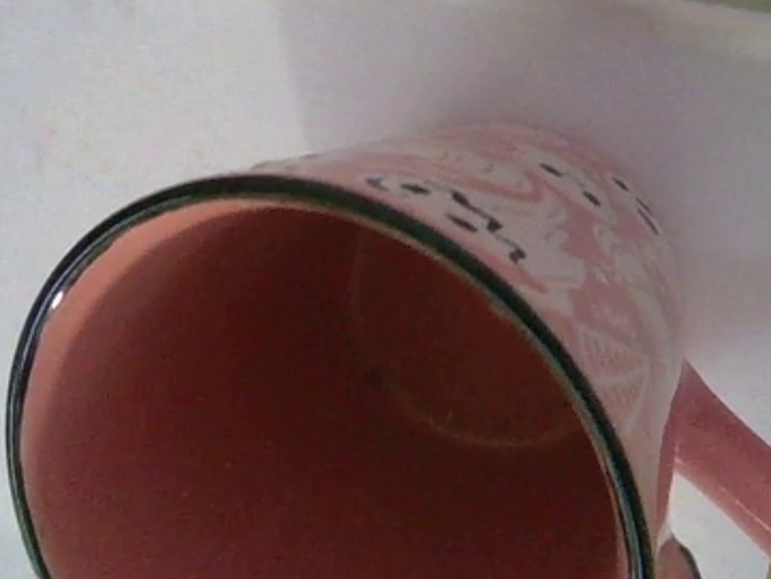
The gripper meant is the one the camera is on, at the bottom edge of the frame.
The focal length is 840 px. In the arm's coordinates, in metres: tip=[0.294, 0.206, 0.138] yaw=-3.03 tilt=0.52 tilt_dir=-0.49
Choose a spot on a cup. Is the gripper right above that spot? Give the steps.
Cup: pixel (359, 409)
Spot straight below the gripper: (563, 319)
Error right in the image ≈ -0.040 m
Error up in the image ≈ -0.017 m
Image right, in the arm's axes = (cos(yaw), sin(yaw)) = (cos(-3.03), sin(-3.03)) = (-0.994, -0.111)
Image up, in the arm's axes = (-sin(yaw), cos(yaw)) = (0.111, -0.994)
Move = error right × image right + error up × image up = -0.040 × (-0.994, -0.111) + (-0.017) × (0.111, -0.994) = (0.038, 0.021) m
Goal = tip + move = (0.294, 0.206) + (0.038, 0.021) = (0.332, 0.227) m
Distance to move = √(0.038² + 0.021²) = 0.043 m
Lined up (within 0.02 m)? 0.043 ≥ 0.02, so no
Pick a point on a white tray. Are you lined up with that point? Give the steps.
White tray: pixel (18, 63)
Spot straight below the gripper: (563, 319)
Error right in the image ≈ -0.163 m
Error up in the image ≈ 0.070 m
Image right, in the arm's axes = (cos(yaw), sin(yaw)) = (cos(-3.03), sin(-3.03)) = (-0.994, -0.111)
Image up, in the arm's axes = (-sin(yaw), cos(yaw)) = (0.111, -0.994)
Move = error right × image right + error up × image up = -0.163 × (-0.994, -0.111) + 0.070 × (0.111, -0.994) = (0.170, -0.051) m
Goal = tip + move = (0.294, 0.206) + (0.170, -0.051) = (0.464, 0.155) m
Distance to move = √(0.170² + (-0.051)²) = 0.177 m
Lined up (within 0.02 m)? 0.177 ≥ 0.02, so no
